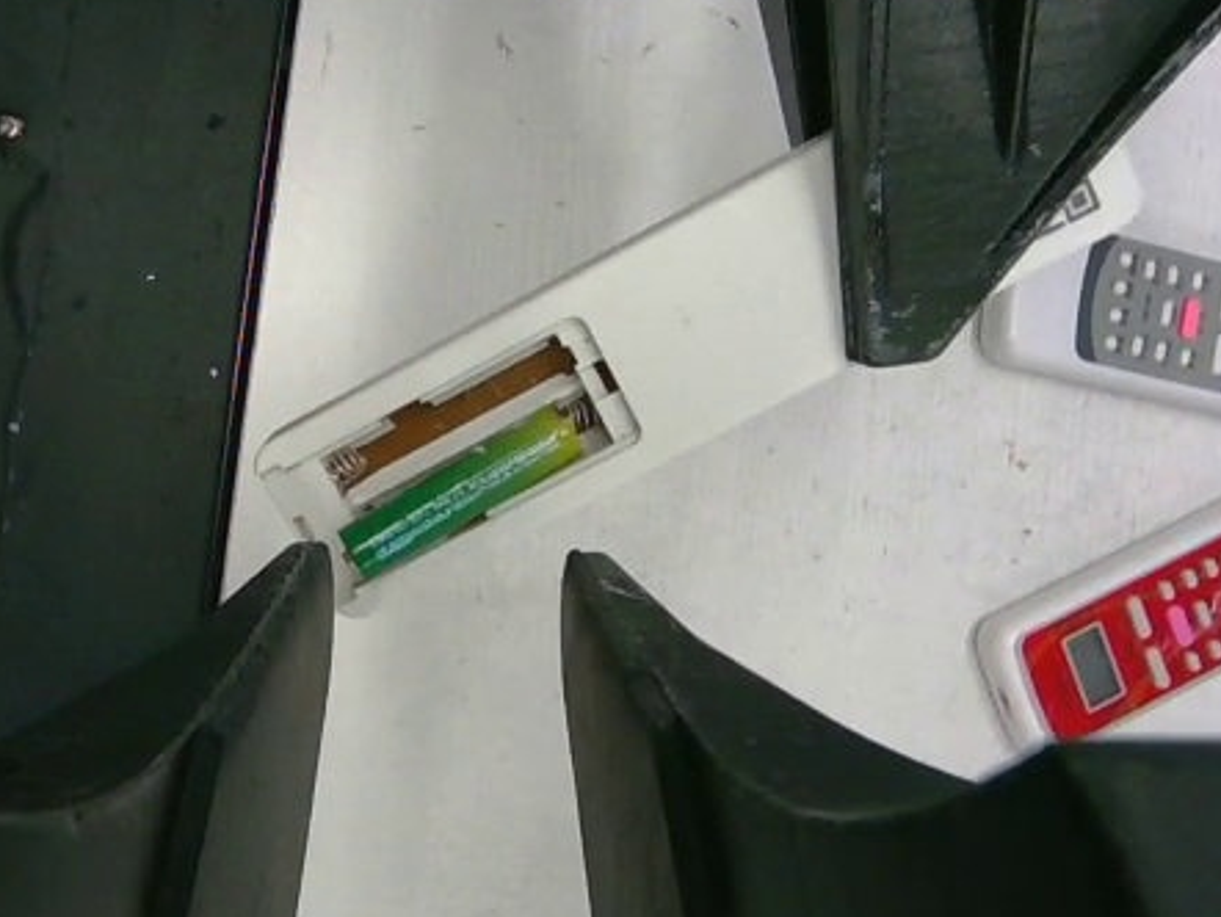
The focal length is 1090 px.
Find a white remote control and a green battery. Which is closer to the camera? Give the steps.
White remote control: pixel (1128, 319), depth: about 36.8 cm
Green battery: pixel (540, 446), depth: about 18.1 cm
Compare the depths: 18.1 < 36.8
Closer to the camera: green battery
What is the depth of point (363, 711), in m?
0.34
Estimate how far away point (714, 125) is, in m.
0.36
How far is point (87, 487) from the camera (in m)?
0.33
